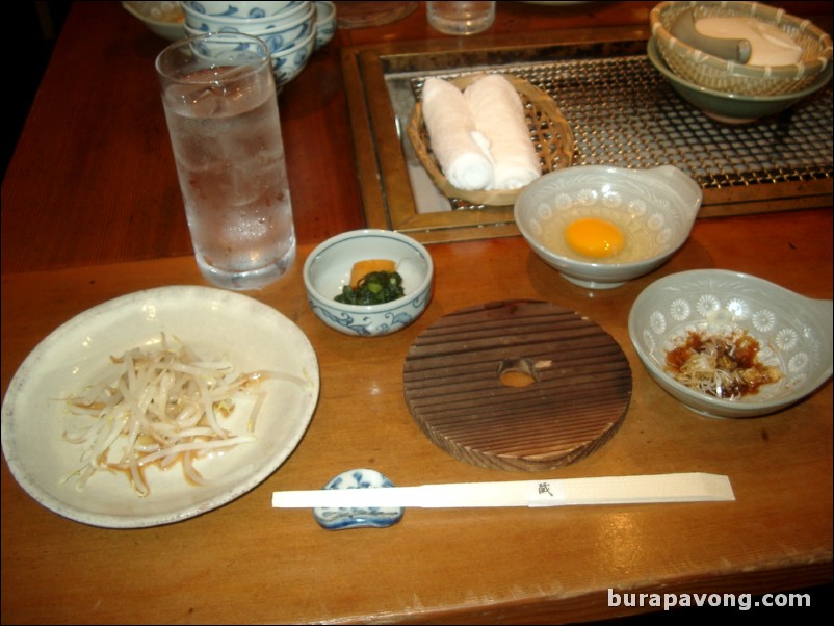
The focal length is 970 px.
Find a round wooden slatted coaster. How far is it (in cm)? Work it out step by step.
Pixel: (518, 384)
Edges: (404, 377), (630, 390)
Size in pixels = sqrt((630 - 404)^2 + (390 - 377)^2) = 226 px
Actual size ≈ 11.7 cm
Distance from the camera = focal length * actual size / size in pixels = 970 * 11.7 / 226 = 50.2 cm
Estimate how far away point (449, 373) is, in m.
0.51
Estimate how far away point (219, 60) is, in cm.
54.1
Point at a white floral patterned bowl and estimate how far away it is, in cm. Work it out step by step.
Pixel: (728, 313)
Edges: (630, 311), (830, 357)
Size in pixels = sqrt((830 - 630)^2 + (357 - 311)^2) = 205 px
Actual size ≈ 11.0 cm
Distance from the camera = focal length * actual size / size in pixels = 970 * 11.0 / 205 = 52.0 cm
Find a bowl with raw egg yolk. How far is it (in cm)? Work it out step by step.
Pixel: (607, 219)
Edges: (520, 230), (697, 211)
Size in pixels = sqrt((697 - 520)^2 + (230 - 211)^2) = 178 px
Actual size ≈ 10.7 cm
Distance from the camera = focal length * actual size / size in pixels = 970 * 10.7 / 178 = 58.3 cm
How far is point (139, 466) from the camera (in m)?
0.47
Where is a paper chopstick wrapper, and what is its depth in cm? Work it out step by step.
Pixel: (519, 492)
Edges: (272, 501), (731, 486)
Size in pixels = sqrt((731 - 272)^2 + (501 - 486)^2) = 459 px
Actual size ≈ 21.8 cm
Distance from the camera = focal length * actual size / size in pixels = 970 * 21.8 / 459 = 46.1 cm
